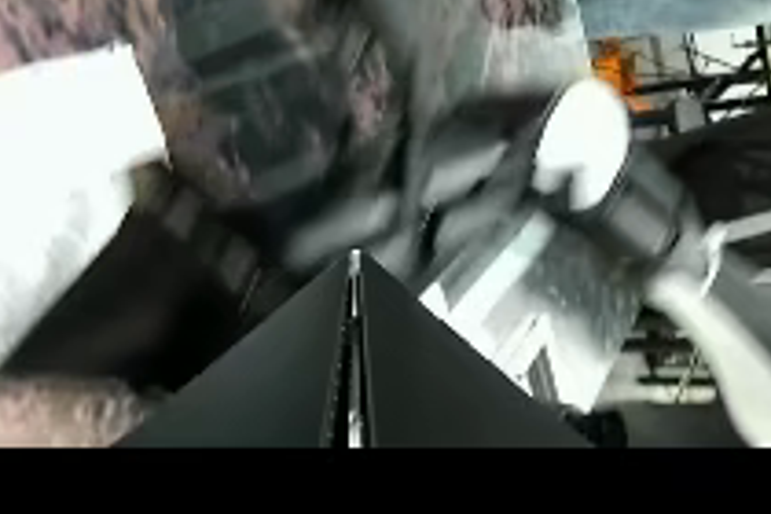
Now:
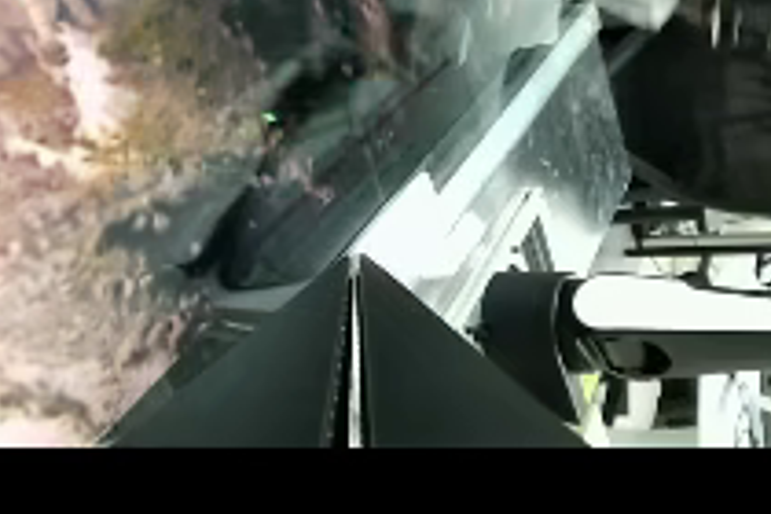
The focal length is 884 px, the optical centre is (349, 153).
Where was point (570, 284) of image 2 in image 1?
[573, 416]
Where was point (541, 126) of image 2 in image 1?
[549, 258]
